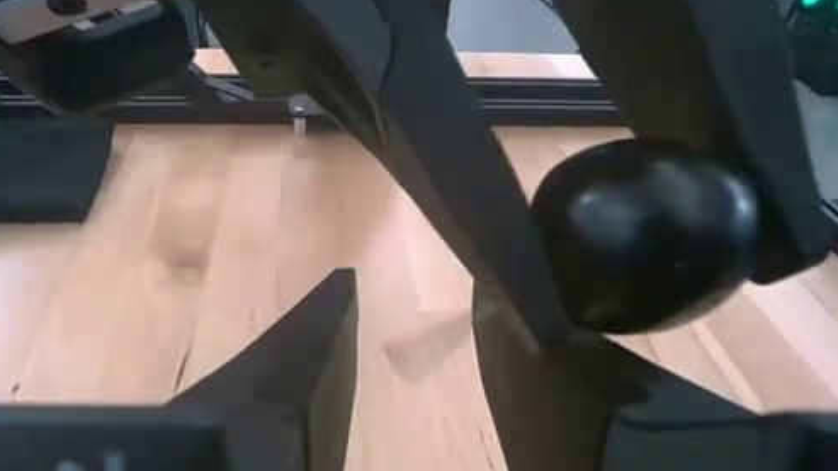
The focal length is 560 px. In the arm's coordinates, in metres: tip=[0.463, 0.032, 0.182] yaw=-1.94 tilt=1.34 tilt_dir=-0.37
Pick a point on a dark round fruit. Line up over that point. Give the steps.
Dark round fruit: at (643, 209)
Going straight down, the gripper lands at: (413, 312)
Error right in the image: about 0.029 m
Error up in the image: about -0.014 m (as if seen from straight overhead; perspective puts the point's pixel above the landing spot)
Image right, in the arm's axes = (cos(yaw), sin(yaw)) = (cos(-1.94), sin(-1.94)) = (-0.361, -0.933)
Image up, in the arm's axes = (-sin(yaw), cos(yaw)) = (0.933, -0.361)
Move = error right * image right + error up * image up = 0.029 * (-0.361, -0.933) + (-0.014) * (0.933, -0.361) = (-0.024, -0.022) m
Target = tip + move = (0.463, 0.032) + (-0.024, -0.022) = (0.439, 0.010) m
Distance to move = sqrt((-0.024)^2 + (-0.022)^2) = 0.033 m
Lined up already (within 0.02 m)? 0.033 >= 0.02, so no
